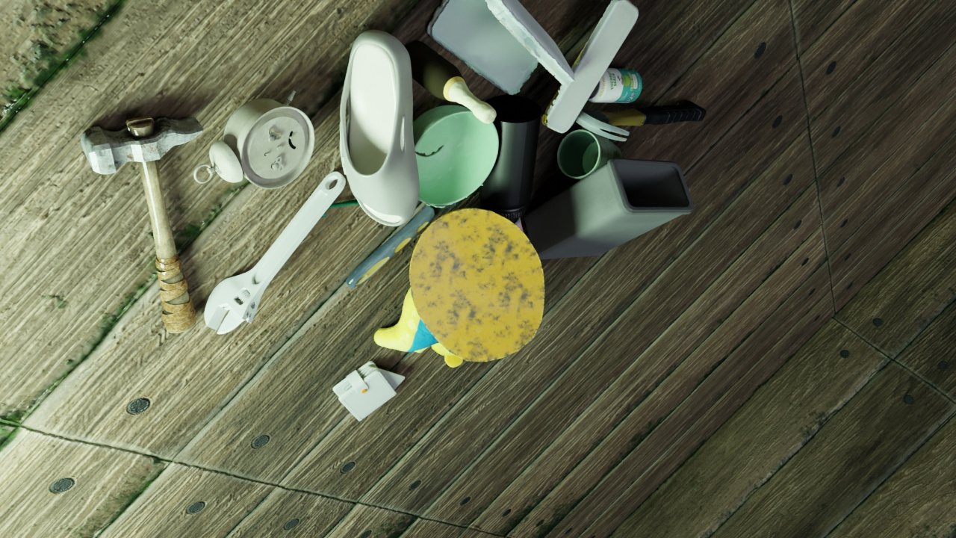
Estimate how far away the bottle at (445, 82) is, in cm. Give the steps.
Edges: (405, 46), (495, 118)
Physical size across the line of sight ≈ 14.4 cm
Size in the image = √((495 - 405)² + (118 - 46)²) = 115 px
Focal length ≈ 690 px
Distance = focal length × physical size / size in the image = 690 × 14.4 / 115 = 86.4 cm
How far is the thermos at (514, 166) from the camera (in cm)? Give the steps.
Edges: (515, 95), (505, 217)
Physical size across the line of sight ≈ 19.2 cm
Size in the image = √((515 - 505)² + (217 - 95)²) = 122 px
Distance = focal length × physical size / size in the image = 690 × 19.2 / 122 = 108.6 cm
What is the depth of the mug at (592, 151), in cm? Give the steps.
Edges: (561, 172), (613, 142)
Physical size across the line of sight ≈ 10.3 cm
Size in the image = √((613 - 561)² + (172 - 142)²) = 60 px
Distance = focal length × physical size / size in the image = 690 × 10.3 / 60 = 118.5 cm
